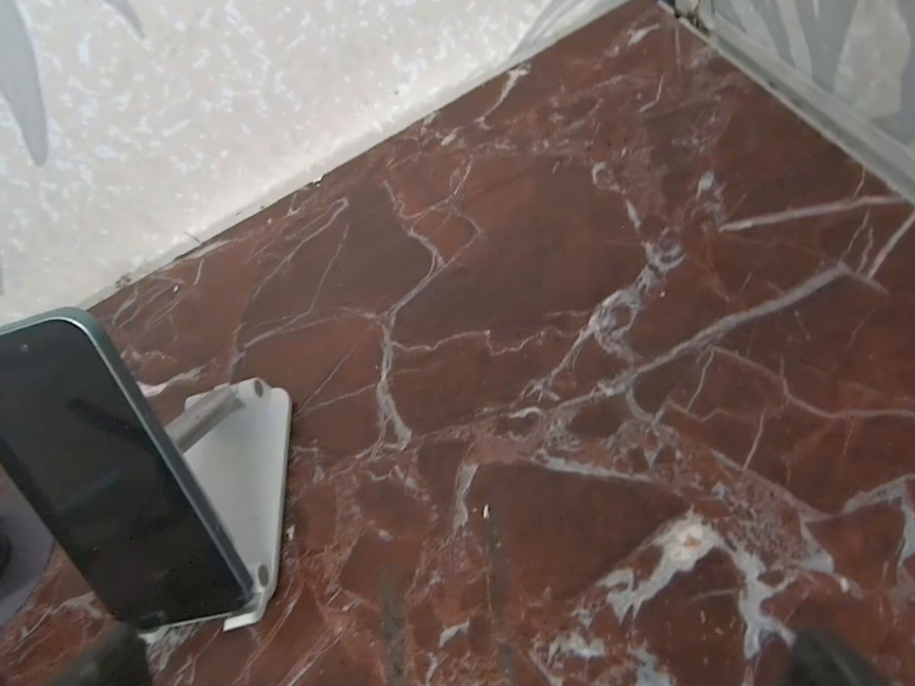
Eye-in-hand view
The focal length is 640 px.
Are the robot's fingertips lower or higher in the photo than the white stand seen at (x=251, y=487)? lower
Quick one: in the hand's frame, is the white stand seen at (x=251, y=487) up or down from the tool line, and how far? 14.6 cm down
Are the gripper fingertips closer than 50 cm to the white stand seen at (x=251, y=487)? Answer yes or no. yes
